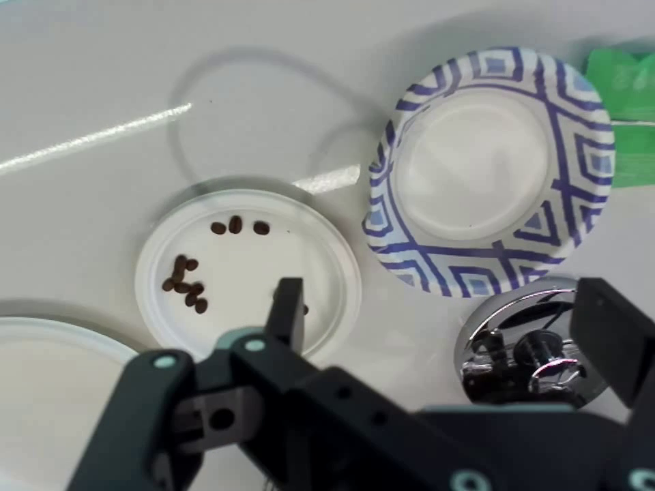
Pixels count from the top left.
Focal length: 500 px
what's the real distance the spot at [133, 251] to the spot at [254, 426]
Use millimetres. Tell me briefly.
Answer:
Going straight from the spot at [133, 251] to the spot at [254, 426] covers 246 millimetres.
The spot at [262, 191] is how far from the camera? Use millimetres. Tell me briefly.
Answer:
The spot at [262, 191] lies at roughly 310 millimetres from the camera.
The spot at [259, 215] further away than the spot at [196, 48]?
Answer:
yes
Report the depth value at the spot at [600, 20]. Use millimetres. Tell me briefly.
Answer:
The estimated depth of the spot at [600, 20] from the camera is 278 millimetres.
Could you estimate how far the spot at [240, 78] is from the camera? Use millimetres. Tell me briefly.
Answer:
The distance between the lens and the spot at [240, 78] is 286 millimetres.
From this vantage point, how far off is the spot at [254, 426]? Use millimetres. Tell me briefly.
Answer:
The distance between the lens and the spot at [254, 426] is 117 millimetres.
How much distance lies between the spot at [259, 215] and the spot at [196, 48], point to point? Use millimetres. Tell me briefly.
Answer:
The Euclidean distance from the spot at [259, 215] to the spot at [196, 48] measures 103 millimetres.
